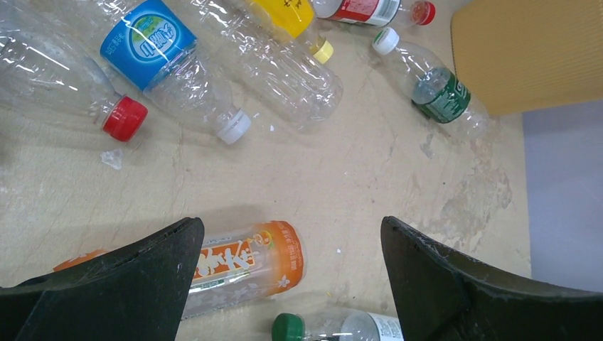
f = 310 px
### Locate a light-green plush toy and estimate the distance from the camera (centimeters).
I don't see a light-green plush toy.

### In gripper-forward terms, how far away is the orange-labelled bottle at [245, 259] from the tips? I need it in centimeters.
2.9 cm.

